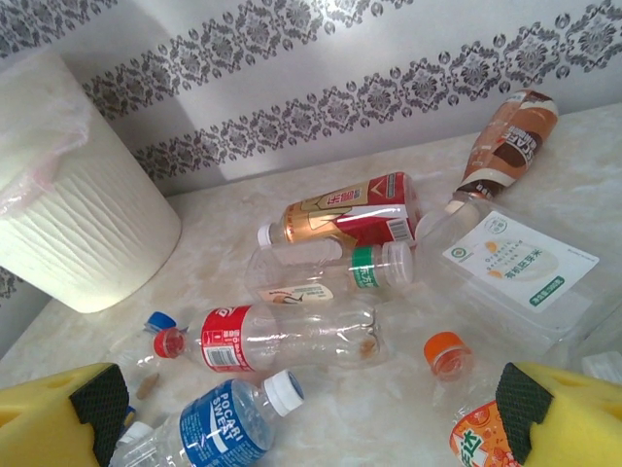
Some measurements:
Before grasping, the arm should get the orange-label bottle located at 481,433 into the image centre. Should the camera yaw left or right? right
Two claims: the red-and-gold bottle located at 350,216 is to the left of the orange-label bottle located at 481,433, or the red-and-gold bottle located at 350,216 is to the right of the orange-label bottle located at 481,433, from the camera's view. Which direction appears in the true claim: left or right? left
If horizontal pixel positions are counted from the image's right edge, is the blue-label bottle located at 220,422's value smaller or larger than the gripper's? larger
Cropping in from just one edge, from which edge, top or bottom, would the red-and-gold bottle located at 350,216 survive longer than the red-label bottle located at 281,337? bottom
